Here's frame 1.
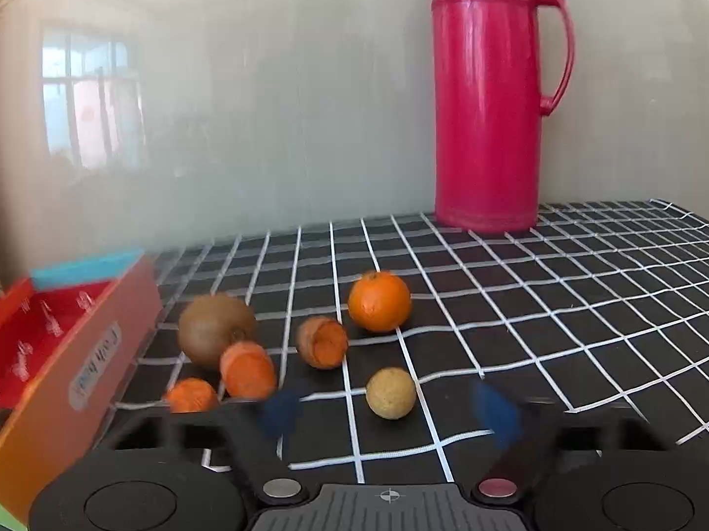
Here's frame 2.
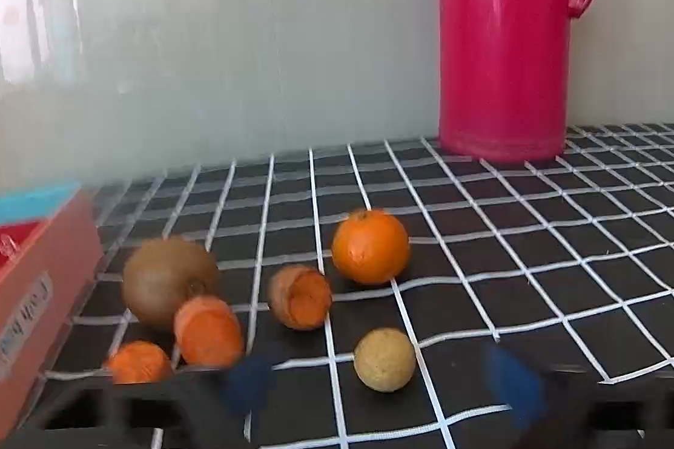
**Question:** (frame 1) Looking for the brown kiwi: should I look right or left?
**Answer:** left

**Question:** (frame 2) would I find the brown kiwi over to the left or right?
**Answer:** left

